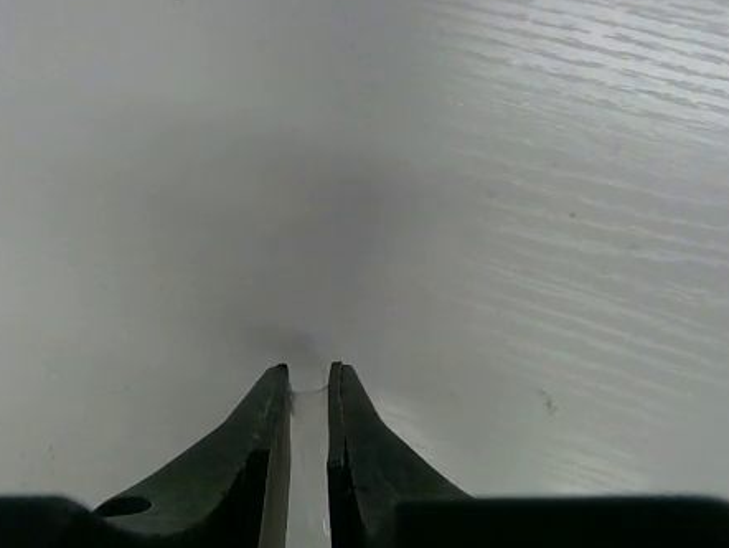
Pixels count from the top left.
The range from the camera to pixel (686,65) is 15 cm.
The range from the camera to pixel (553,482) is 17 cm.
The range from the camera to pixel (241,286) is 17 cm.
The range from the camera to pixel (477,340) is 17 cm.
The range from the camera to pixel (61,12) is 16 cm.
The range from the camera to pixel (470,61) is 16 cm.
